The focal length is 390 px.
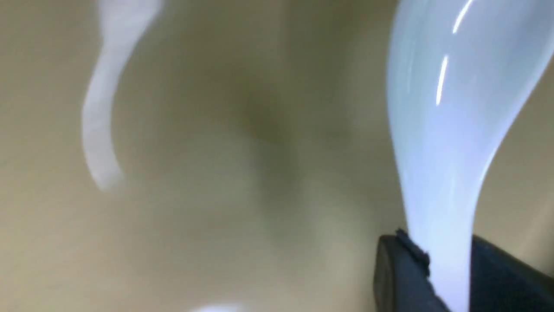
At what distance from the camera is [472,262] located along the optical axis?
3.87 inches

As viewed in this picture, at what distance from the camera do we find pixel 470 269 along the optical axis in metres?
0.100

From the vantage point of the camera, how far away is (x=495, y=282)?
0.090 metres

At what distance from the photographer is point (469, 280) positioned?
0.100 meters

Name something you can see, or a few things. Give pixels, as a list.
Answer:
- spoon (437,130)

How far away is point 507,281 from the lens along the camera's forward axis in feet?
0.290
